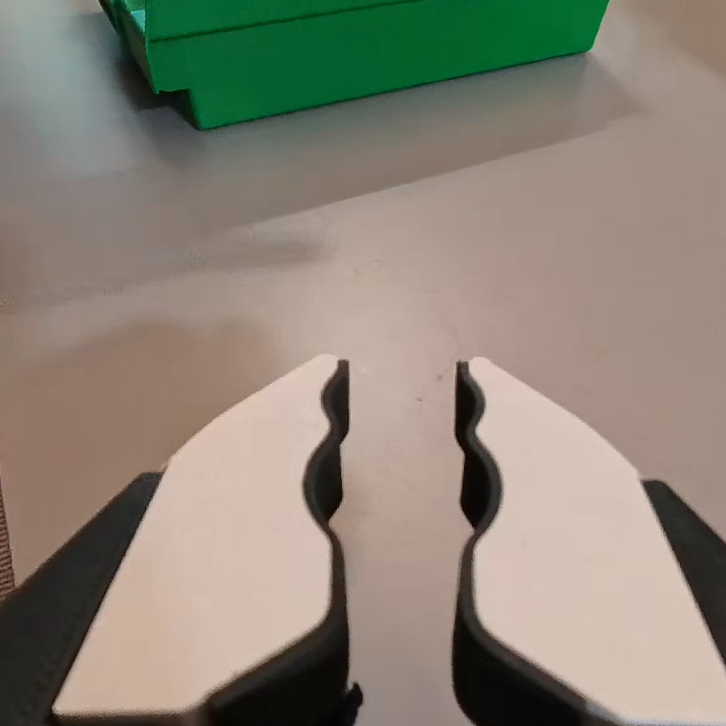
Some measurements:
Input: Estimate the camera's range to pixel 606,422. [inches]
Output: 9.1
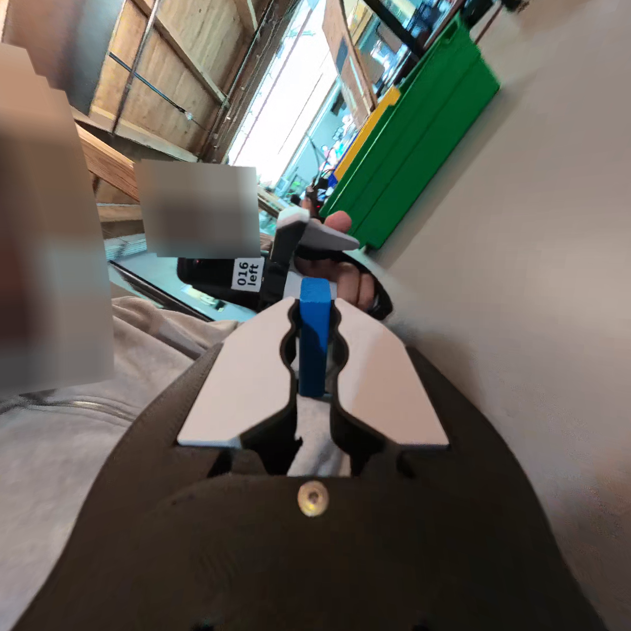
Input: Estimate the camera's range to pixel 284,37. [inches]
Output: 193.2
